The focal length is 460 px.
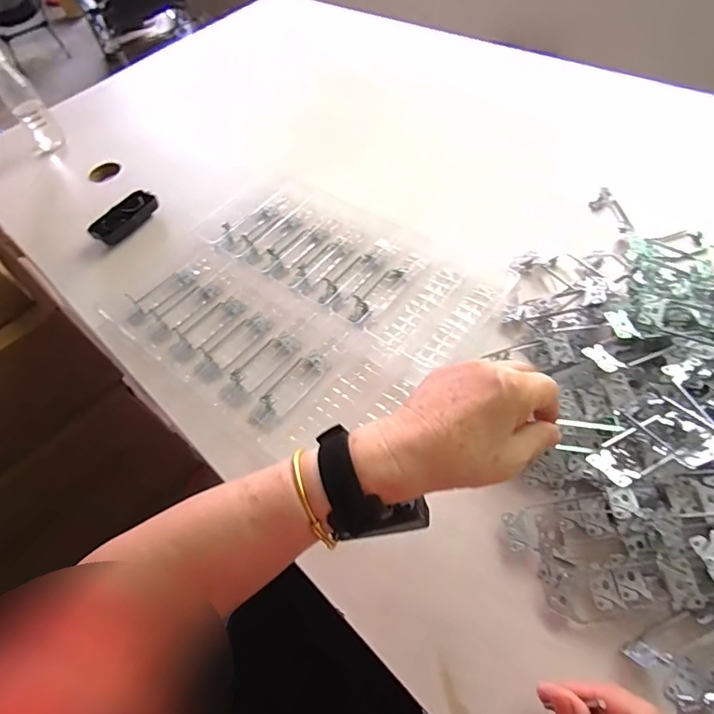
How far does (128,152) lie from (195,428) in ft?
1.890

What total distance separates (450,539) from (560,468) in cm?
11.7

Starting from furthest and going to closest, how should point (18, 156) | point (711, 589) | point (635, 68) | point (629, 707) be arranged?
point (635, 68)
point (18, 156)
point (711, 589)
point (629, 707)

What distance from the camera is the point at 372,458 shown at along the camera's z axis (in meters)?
0.280

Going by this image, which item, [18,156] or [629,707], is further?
[18,156]

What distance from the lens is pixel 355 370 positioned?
20.48 inches

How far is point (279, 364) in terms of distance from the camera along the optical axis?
0.530 metres

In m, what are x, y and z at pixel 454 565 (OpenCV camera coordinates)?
(0.084, 0.179, 0.396)

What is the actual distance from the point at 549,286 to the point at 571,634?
0.363 meters

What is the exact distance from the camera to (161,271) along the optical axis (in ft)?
2.162

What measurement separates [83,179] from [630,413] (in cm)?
90.0

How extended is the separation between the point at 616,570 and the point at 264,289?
0.470 m

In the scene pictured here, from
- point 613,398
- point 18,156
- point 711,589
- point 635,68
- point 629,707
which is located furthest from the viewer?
point 635,68

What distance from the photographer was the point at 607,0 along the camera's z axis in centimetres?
132.9

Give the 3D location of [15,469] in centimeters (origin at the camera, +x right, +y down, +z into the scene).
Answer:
(-65.5, 21.4, 88.4)

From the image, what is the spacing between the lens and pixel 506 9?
1.409m

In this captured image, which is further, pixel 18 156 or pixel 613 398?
pixel 18 156

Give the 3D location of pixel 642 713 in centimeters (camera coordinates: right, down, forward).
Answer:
(16.8, 20.9, 27.1)

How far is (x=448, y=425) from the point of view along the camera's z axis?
280mm

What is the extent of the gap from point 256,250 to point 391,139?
0.436 metres

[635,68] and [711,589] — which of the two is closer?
[711,589]

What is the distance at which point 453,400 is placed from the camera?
0.960ft

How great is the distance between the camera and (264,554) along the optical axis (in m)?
0.307
